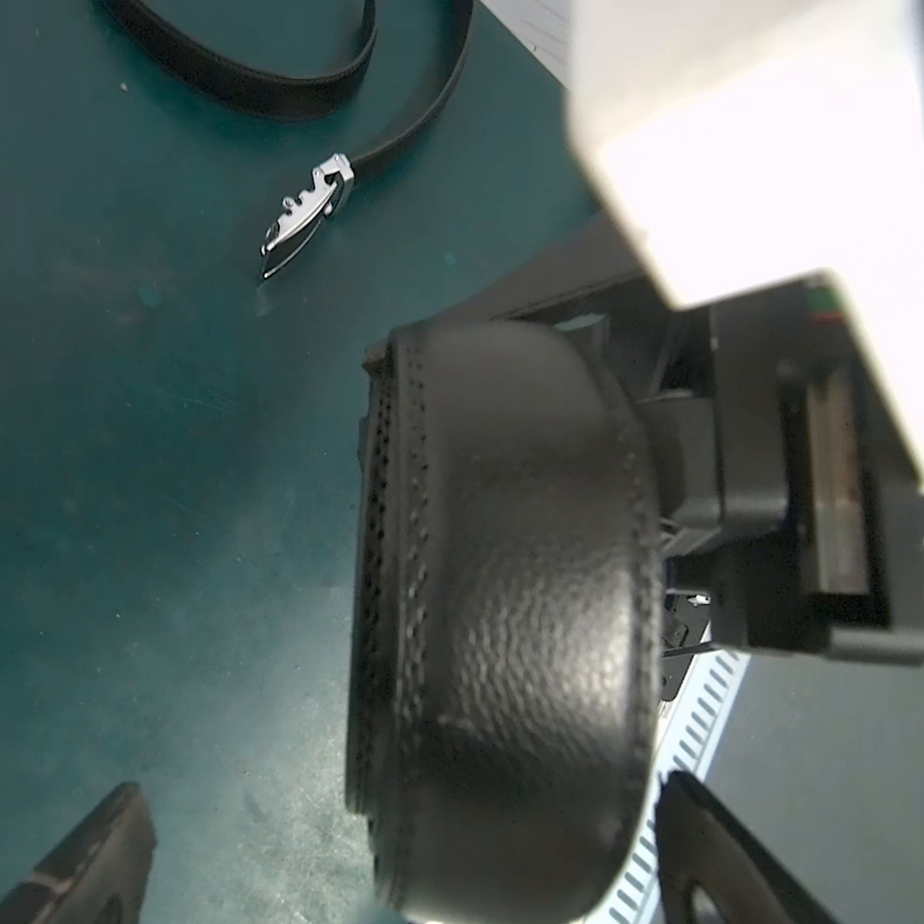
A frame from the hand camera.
<question>On which side of the belt strap at pixel column 284, row 98 do the gripper's jaws appear in the photo, left or right?</question>
<answer>right</answer>
<question>gripper too close to the silver buckle at pixel column 318, row 202. which way should it move sideways, left or right?</question>
<answer>right</answer>
<question>Along the gripper's pointing axis, does a displacement of 940 millimetres leave the fingertips short of the plane level with the belt strap at pixel column 284, row 98? (yes/no)</question>
<answer>no</answer>
